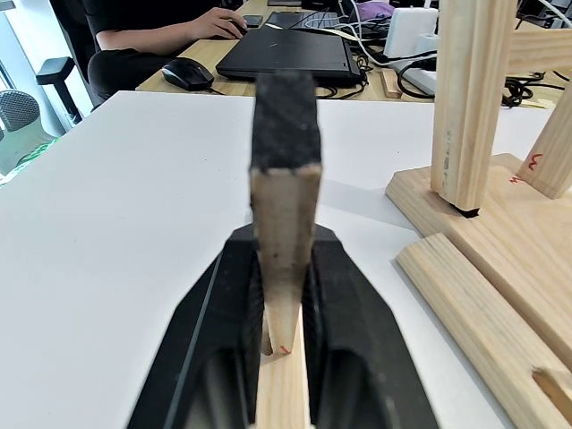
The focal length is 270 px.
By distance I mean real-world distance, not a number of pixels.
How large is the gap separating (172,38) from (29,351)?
0.811 m

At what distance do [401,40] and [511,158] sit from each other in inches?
14.44

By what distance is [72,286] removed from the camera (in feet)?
0.606

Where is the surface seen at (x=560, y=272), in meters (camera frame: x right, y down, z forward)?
(0.173, 0.037, 0.170)

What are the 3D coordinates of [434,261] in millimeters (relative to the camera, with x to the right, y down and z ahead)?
(99, 31, 182)

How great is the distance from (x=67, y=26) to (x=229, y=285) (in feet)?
4.792

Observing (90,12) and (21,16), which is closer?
(90,12)

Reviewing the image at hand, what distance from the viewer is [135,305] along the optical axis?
0.575ft

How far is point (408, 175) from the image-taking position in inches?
9.75

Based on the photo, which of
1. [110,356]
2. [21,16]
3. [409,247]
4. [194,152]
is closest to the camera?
[110,356]

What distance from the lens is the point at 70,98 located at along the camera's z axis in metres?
0.966

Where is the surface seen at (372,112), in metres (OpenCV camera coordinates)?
(0.125, -0.147, 0.397)

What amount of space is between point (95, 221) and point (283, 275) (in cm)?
22.5

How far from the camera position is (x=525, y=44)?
0.160 m

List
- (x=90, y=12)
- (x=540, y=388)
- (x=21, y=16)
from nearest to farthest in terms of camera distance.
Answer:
(x=540, y=388), (x=90, y=12), (x=21, y=16)

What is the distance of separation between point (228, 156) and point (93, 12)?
2.609 ft

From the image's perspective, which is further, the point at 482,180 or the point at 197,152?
the point at 197,152

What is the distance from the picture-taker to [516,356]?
138 mm

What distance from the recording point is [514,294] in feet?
0.529

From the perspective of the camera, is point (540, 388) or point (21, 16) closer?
point (540, 388)

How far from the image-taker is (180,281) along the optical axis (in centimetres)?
18.9

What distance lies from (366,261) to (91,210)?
0.237 meters

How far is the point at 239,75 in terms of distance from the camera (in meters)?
0.498
